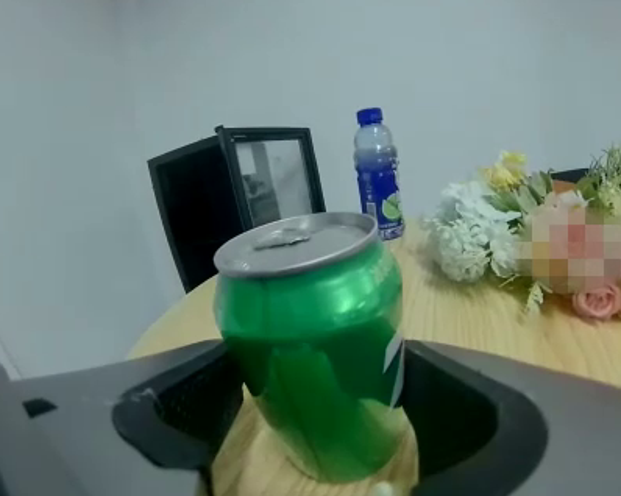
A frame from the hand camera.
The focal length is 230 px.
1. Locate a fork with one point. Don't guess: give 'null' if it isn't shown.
null
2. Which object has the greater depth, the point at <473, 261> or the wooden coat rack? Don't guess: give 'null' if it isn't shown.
null
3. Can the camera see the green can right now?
yes
